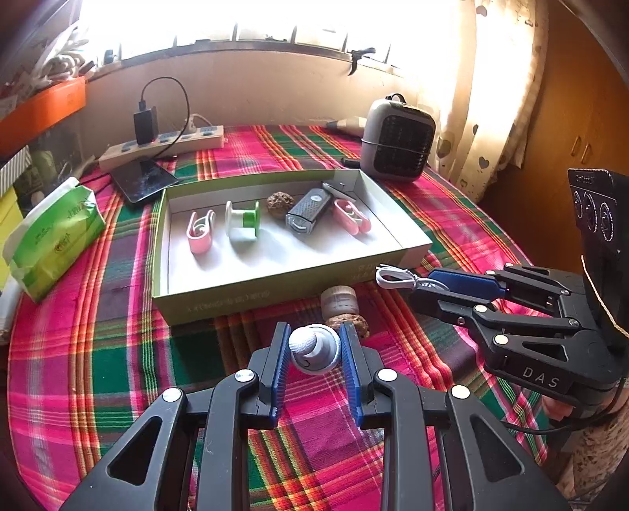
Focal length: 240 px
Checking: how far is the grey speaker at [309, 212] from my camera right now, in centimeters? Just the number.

23.3

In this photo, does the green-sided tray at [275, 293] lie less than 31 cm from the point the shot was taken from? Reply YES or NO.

YES

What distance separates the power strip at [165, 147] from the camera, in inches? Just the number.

13.0

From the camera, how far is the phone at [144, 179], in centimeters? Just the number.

26.6

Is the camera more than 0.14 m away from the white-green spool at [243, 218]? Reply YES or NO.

YES

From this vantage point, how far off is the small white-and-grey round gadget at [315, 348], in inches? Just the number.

4.1

